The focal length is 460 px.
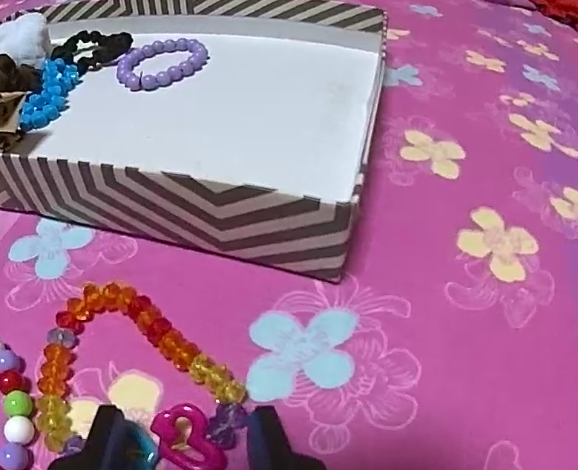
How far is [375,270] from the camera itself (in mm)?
170

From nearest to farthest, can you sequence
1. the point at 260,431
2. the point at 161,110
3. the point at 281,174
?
the point at 260,431 → the point at 281,174 → the point at 161,110

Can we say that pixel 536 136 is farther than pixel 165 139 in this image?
Yes

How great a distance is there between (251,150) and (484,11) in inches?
16.48

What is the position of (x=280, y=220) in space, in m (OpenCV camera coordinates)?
(-0.003, -0.005, 0.147)

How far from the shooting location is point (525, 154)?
9.33 inches

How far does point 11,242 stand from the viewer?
0.175m

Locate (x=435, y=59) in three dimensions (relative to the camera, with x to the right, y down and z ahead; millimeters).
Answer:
(118, -136, 323)

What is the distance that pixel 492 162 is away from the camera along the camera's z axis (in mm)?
227

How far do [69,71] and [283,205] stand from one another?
228 mm

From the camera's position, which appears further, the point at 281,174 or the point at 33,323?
the point at 281,174

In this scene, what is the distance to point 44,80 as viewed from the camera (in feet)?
0.843

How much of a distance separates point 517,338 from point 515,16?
489mm

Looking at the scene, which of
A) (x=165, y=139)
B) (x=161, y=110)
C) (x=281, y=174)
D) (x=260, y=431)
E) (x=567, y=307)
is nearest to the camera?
(x=260, y=431)

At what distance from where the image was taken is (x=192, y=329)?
147 mm

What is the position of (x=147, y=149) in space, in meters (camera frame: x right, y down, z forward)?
(-0.070, -0.045, 0.220)

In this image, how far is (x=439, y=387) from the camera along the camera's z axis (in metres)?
0.136

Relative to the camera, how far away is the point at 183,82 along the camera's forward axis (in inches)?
10.75

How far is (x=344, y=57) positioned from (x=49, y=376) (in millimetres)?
272

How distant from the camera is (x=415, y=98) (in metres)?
0.271

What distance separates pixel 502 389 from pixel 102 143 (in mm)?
218

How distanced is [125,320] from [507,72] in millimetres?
339

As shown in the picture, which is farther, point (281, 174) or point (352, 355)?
point (281, 174)
